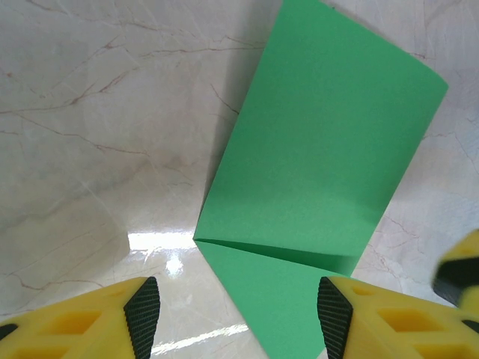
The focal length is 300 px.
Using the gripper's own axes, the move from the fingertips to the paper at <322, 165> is 4 cm right, 1 cm up and 7 cm forward.
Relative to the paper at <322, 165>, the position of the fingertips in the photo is lower.
